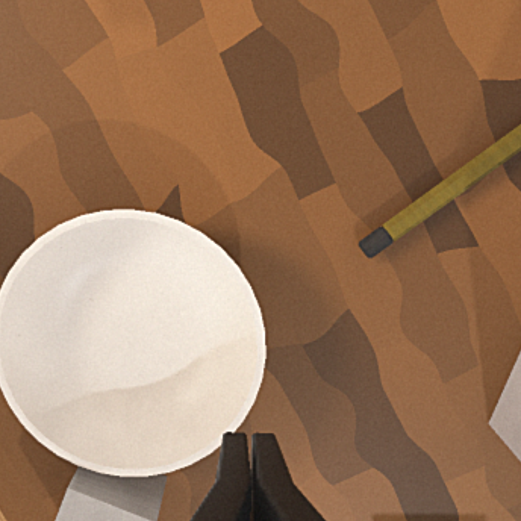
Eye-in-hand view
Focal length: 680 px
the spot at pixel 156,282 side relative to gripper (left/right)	left
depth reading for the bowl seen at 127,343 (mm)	274
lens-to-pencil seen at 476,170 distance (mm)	250
